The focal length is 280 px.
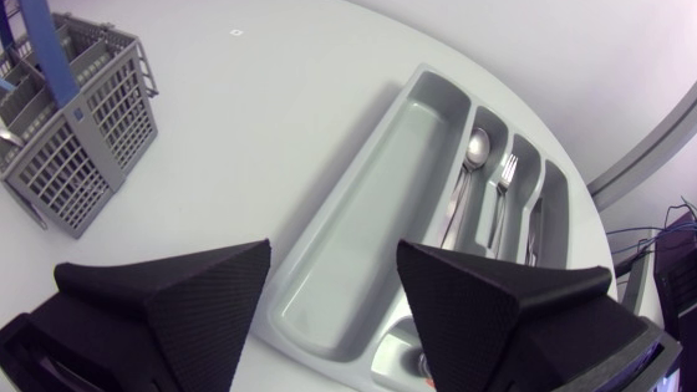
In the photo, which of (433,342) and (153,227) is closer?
(433,342)

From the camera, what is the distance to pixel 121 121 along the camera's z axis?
173 millimetres

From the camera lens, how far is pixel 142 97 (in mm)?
186

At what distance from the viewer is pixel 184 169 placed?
0.777ft

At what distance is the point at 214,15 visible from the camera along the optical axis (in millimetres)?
366

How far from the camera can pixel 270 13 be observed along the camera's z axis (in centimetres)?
40.4

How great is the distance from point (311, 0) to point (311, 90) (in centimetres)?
29.0

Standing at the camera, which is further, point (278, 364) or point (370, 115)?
point (370, 115)

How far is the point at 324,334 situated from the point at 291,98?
25.6cm

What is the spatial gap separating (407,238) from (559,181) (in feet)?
0.906

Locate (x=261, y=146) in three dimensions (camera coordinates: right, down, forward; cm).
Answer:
(-8.8, -5.0, 27.5)

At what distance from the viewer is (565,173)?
0.332 metres

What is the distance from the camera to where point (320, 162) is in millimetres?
286

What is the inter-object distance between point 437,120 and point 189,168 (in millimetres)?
317

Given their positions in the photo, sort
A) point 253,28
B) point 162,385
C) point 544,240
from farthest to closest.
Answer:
point 253,28, point 544,240, point 162,385

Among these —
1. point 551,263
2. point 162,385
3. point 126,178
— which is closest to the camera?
point 162,385

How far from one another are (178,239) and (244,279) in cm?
16.3

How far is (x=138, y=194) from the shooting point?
21.0 cm

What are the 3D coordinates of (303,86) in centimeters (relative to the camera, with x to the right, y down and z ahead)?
(-5.7, -13.7, 33.3)

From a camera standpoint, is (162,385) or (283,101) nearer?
(162,385)

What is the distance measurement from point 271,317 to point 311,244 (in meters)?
0.060

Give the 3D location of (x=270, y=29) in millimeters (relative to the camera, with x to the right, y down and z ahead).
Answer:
(-122, -262, 379)

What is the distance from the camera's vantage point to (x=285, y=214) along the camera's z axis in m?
0.248
